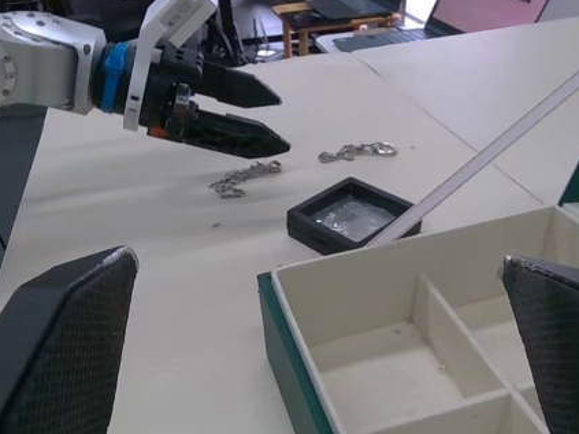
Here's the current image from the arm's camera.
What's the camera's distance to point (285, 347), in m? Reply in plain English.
Point (285, 347) is at a depth of 0.224 m.

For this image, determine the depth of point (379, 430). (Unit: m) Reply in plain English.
The distance from the camera to point (379, 430) is 0.210 m.

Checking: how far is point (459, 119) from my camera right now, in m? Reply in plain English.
From the lens, point (459, 119) is about 0.538 m away.

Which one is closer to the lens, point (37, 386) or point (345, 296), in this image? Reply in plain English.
Comparing point (37, 386) with point (345, 296), the nearer to the camera is point (37, 386).

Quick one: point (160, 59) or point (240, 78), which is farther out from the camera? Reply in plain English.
In terms of distance to the camera, between point (240, 78) and point (160, 59) the larger belongs to point (240, 78).

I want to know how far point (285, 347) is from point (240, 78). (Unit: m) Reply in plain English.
From point (285, 347) to point (240, 78) it is 0.256 m.

